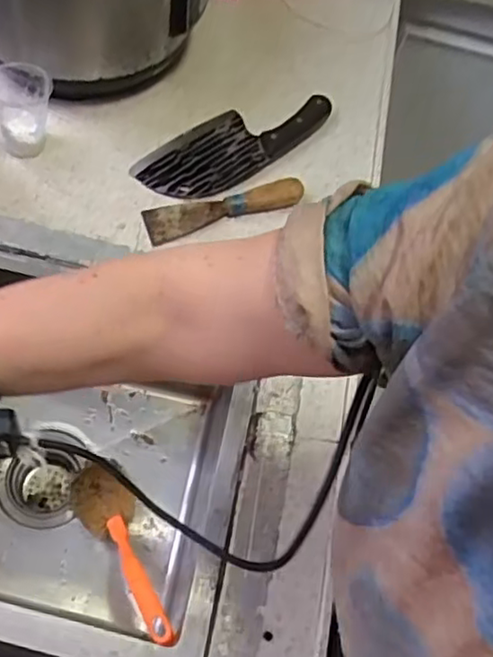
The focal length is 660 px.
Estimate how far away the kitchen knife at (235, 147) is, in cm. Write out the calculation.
Opposite edges: (148, 189), (329, 99)
Physical size across the line of sight ≈ 23.2 cm
Size in the image = √((329 - 148)² + (189 - 99)²) = 202 px
Depth = focal length · physical size / size in the image = 660 · 23.2 / 202 = 75.8 cm
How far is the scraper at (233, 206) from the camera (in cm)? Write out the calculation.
Opposite edges: (146, 229), (303, 193)
Physical size across the line of sight ≈ 17.3 cm
Size in the image = √((303 - 146)² + (229 - 193)²) = 161 px
Depth = focal length · physical size / size in the image = 660 · 17.3 / 161 = 70.9 cm
